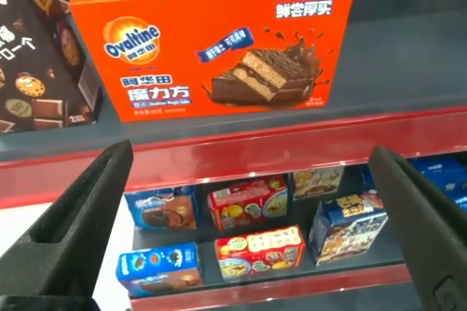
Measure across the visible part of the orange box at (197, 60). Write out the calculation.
Actual span ≈ 18.0 cm
Endpoints: (93, 60), (336, 60)
Span in pixels = 336 - 93 = 243 px
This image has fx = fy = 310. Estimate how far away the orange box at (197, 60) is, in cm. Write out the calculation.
Distance = focal length * actual span / span in pixels = 310 * 18.0 / 243 = 23.0 cm
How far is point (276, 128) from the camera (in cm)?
25.7
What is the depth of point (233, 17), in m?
0.20
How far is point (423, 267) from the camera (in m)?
0.09
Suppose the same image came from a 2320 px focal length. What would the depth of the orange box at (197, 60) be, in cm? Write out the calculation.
Distance = focal length * actual span / span in pixels = 2320 * 18.0 / 243 = 171.9 cm
